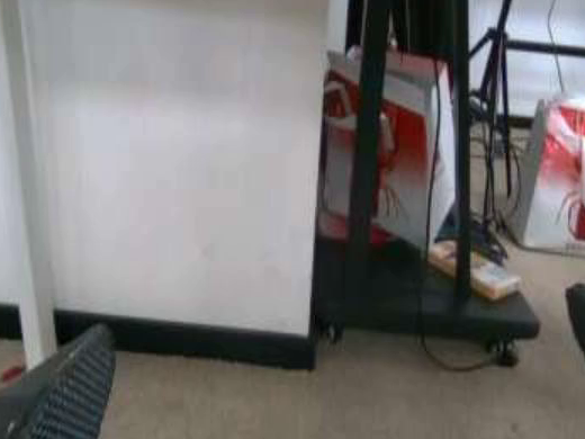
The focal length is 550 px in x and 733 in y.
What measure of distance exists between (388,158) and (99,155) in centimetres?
52.3

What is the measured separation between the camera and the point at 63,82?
0.824 meters

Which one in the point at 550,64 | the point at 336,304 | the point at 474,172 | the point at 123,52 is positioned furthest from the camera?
the point at 550,64

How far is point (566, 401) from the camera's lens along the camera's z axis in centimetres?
92.1

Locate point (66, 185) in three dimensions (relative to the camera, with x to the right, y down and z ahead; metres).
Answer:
(-0.353, -0.039, 0.863)

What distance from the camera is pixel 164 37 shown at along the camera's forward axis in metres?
0.805

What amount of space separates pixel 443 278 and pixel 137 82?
0.633 m

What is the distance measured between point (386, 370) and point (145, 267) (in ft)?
1.411

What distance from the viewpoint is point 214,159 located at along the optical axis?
33.34 inches

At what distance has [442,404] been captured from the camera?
2.897 feet

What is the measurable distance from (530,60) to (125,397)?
2451mm

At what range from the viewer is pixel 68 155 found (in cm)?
85.0

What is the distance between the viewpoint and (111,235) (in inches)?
34.75

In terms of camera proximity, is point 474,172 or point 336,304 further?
point 474,172

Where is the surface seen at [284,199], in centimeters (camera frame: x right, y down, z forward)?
(-1.1, -2.0, 86.1)

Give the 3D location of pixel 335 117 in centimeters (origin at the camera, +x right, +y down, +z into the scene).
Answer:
(8.5, -14.2, 105.8)

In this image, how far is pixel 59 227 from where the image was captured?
2.888ft

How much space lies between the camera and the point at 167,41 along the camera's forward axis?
806 millimetres

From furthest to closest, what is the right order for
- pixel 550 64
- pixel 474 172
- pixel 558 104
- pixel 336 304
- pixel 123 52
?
1. pixel 550 64
2. pixel 474 172
3. pixel 558 104
4. pixel 336 304
5. pixel 123 52

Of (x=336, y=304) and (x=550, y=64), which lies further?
(x=550, y=64)

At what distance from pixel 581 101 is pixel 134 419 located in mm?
1231

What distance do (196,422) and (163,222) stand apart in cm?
24.3
